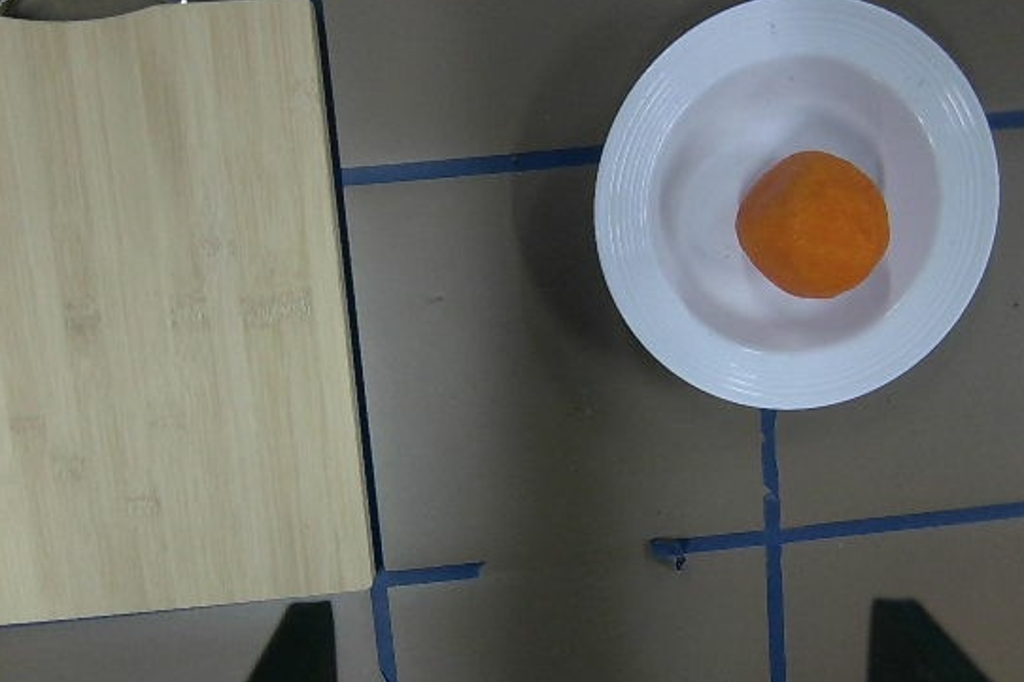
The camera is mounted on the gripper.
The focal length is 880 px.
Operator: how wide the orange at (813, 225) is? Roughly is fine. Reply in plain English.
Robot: To grasp the orange at (813, 225), the gripper must open about 7 centimetres.
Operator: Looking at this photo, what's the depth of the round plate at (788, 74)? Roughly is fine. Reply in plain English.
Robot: Along the camera's viewing axis, the round plate at (788, 74) is 47 centimetres out.
